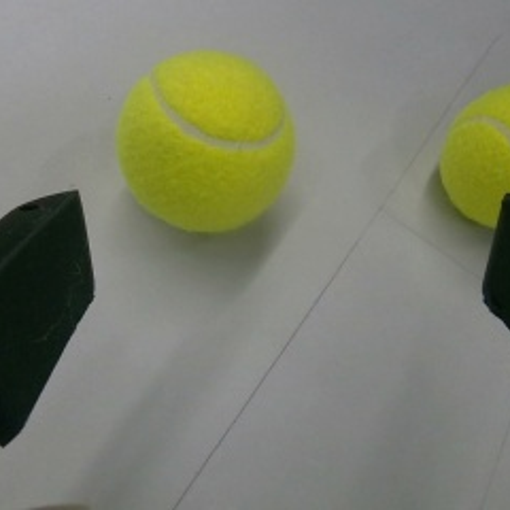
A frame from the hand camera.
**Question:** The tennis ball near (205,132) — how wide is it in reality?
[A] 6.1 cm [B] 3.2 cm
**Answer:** [A] 6.1 cm

